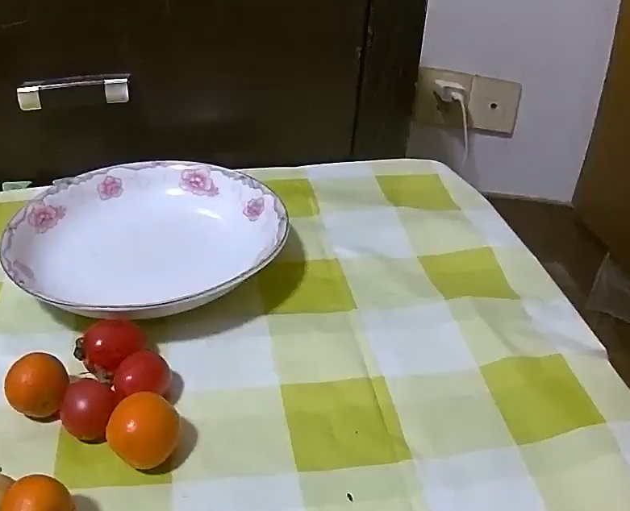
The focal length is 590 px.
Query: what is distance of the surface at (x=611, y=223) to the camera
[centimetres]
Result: 89.2
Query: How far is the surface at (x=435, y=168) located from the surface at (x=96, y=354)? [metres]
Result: 0.342
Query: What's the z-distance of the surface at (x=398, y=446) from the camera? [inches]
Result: 10.8
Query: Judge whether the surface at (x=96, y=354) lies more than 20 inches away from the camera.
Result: no
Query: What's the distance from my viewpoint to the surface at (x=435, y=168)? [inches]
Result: 20.4
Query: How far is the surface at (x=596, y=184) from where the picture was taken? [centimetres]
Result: 93.8
